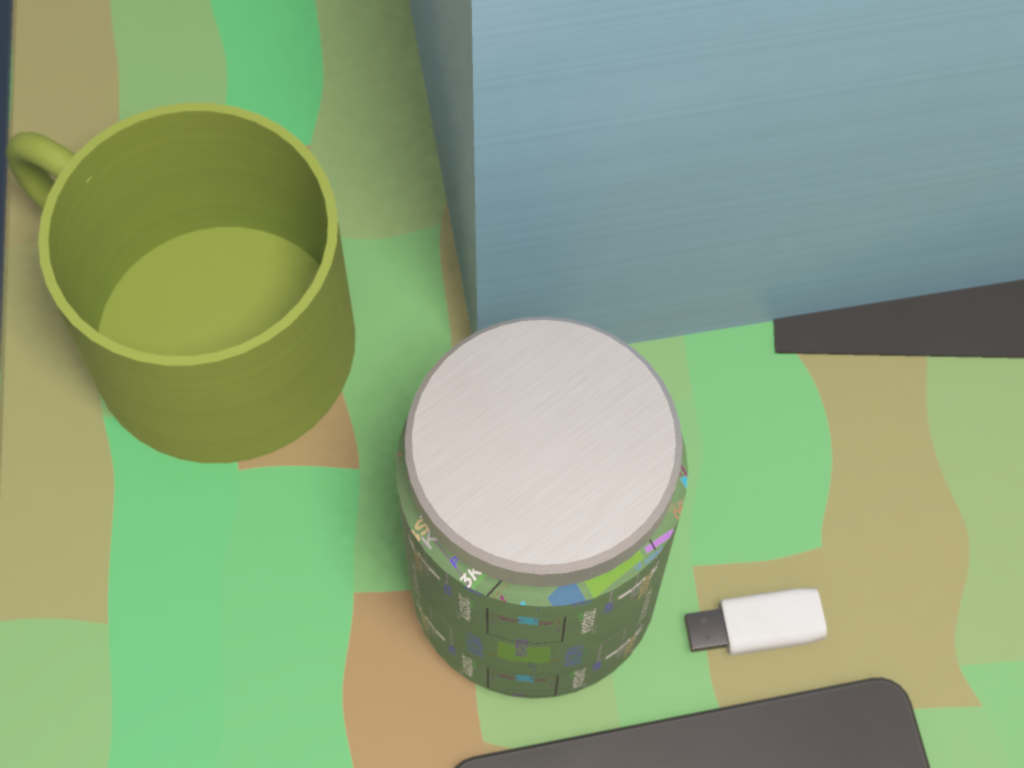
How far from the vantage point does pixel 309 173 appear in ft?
1.907

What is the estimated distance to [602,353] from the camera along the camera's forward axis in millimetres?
500

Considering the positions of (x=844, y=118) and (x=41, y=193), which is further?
(x=41, y=193)

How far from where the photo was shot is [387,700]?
589mm

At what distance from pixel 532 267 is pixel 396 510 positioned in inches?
3.91

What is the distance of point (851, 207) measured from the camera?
57.5 cm

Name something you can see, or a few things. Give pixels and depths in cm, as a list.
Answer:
- mug (197, 276): 64.4 cm

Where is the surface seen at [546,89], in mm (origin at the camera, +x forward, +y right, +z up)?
(481, 9, 77)

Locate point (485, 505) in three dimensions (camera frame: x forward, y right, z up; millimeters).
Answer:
(482, -7, -32)

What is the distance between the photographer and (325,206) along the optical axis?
0.577 meters

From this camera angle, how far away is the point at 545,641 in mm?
523

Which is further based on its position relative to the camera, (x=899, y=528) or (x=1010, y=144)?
(x=899, y=528)

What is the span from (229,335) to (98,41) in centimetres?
13.6

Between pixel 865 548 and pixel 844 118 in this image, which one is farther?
pixel 865 548

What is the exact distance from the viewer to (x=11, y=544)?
608mm

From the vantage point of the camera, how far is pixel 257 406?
585 millimetres

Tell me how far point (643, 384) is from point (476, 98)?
0.290 ft

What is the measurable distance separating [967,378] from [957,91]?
0.144 meters
